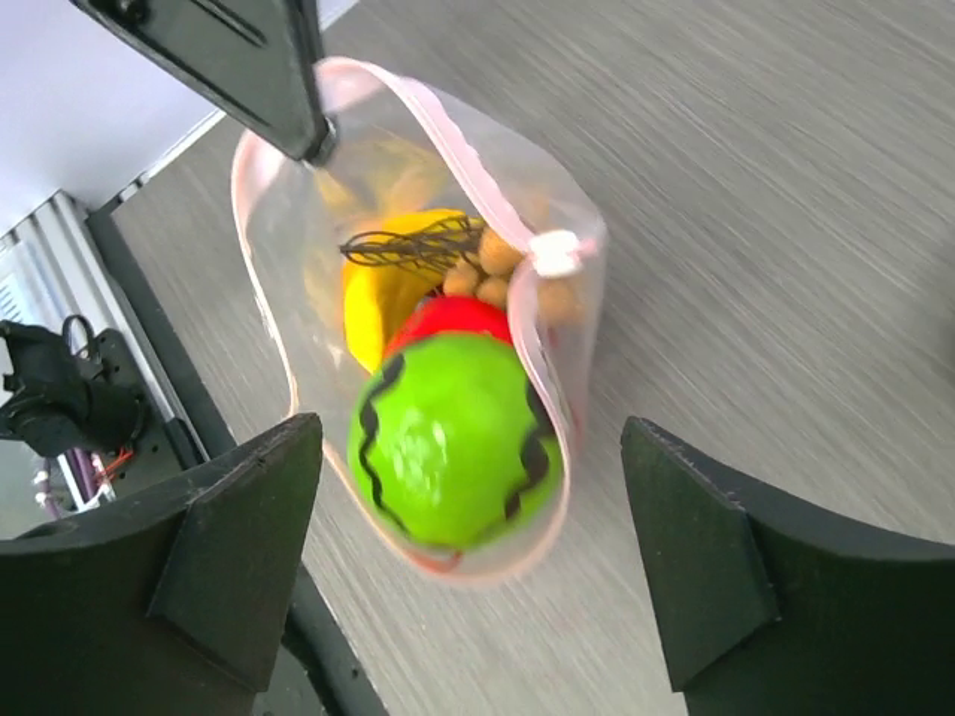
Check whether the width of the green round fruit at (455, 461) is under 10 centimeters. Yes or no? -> Yes.
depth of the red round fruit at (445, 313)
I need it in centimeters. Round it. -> Around 23 centimeters.
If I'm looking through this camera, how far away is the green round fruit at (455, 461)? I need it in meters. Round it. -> Around 0.20 meters.
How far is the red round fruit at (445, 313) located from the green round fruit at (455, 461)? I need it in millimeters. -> Around 63 millimeters.
